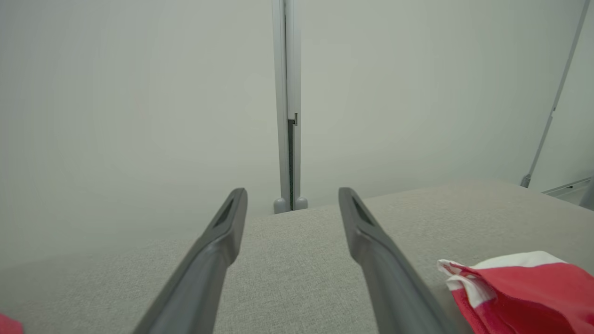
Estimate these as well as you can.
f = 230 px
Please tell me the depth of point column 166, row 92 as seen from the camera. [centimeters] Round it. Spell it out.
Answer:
Fifty-five centimetres
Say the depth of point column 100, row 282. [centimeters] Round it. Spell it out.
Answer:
Twenty-six centimetres
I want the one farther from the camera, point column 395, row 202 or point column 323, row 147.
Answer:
Point column 323, row 147
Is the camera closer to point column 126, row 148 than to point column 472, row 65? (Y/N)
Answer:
Y
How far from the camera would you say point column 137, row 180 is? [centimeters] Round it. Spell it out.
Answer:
Fifty-nine centimetres
